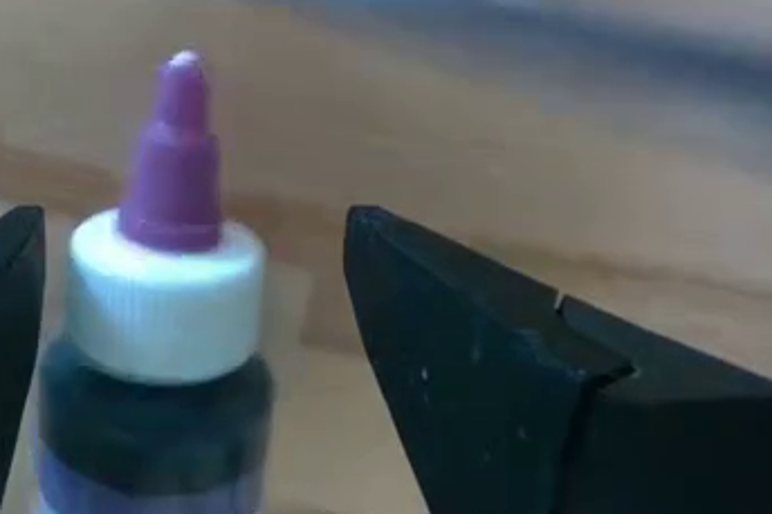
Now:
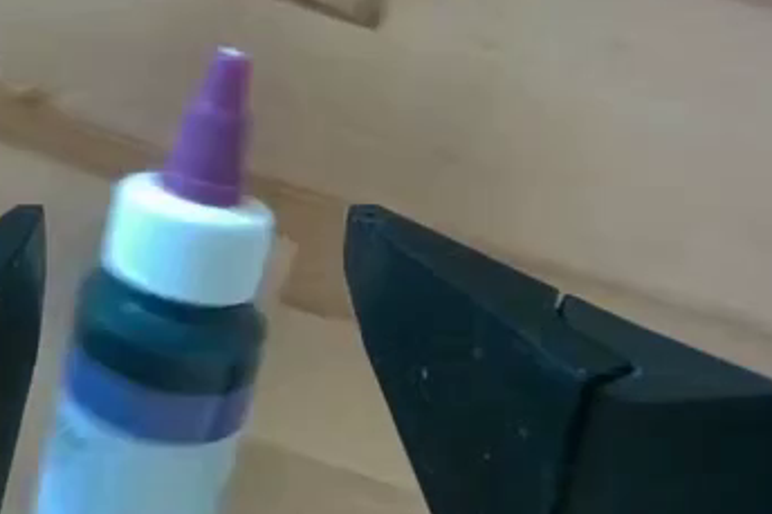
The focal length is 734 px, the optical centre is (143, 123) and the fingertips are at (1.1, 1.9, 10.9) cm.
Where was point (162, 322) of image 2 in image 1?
[143, 409]
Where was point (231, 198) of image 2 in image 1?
[211, 238]
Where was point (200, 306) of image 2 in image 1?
[186, 384]
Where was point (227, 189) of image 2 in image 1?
[205, 230]
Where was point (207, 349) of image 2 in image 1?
[200, 438]
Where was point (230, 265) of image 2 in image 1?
[217, 325]
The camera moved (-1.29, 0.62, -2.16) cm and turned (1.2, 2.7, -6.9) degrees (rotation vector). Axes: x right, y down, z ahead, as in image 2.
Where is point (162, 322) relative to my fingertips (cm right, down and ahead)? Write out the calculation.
Same point in image 1: (143, 409)
Lens distortion: small
Without the rotation = (143, 409) rotated by (-1.2, -2.7, 6.9) degrees = (73, 423)
Disparity in y = 423 − 322 = 101 px
Pixels from centre = 423 − 123 = 300 px
Depth = (focal length × move down − pixels from centre × move ahead) / disparity = (734 × 0.62 − 300 × (-2.16)) / 101 = (455.08 − (-648)) / 101 = 1103.08 / 101 = 10.9 cm
Right of the camera = (x − centre x) × depth / focal length = (162 − 143) × 10.9 / 734 = 0.3 cm
Down from the camera = (y − centre y) × depth / focal length = (322 − 123) × 10.9 / 734 = 3.0 cm
Offset = (right, down, depth) − fingertips = (0.3, 3.0, 10.9) − (1.1, 1.9, 10.9) = (-0.8, 1.1, 0.0) cm
Is that point where the fingertips would close? maybe
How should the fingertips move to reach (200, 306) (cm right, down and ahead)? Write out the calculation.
Same point in image 1: (186, 384)
Lens distortion: small
Without the rotation = (186, 384) rotated by (-1.2, -2.7, 6.9) degrees = (119, 402)
Disparity in y = 402 − 306 = 96 px
Pixels from centre = 402 − 123 = 279 px
Depth = (focal length × move down − pixels from centre × move ahead) / disparity = (734 × 0.62 − 279 × (-2.16)) / 96 = (455.08 − (-602.64)) / 96 = 1057.72 / 96 = 11.0 cm
Right of the camera = (x − centre x) × depth / focal length = (200 − 143) × 11.0 / 734 = 0.9 cm
Down from the camera = (y − centre y) × depth / focal length = (306 − 123) × 11.0 / 734 = 2.7 cm
Offset = (right, down, depth) − fingertips = (0.9, 2.7, 11.0) − (1.1, 1.9, 10.9) = (-0.2, 0.8, 0.1) cm
Is that point where the fingertips would close? yes
